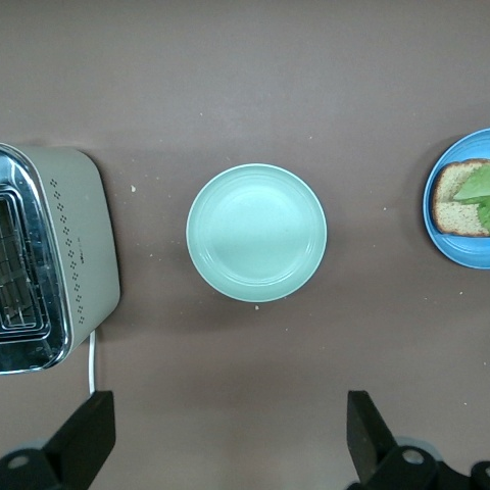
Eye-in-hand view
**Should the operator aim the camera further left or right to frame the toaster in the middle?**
left

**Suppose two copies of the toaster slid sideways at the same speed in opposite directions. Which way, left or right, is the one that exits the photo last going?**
right

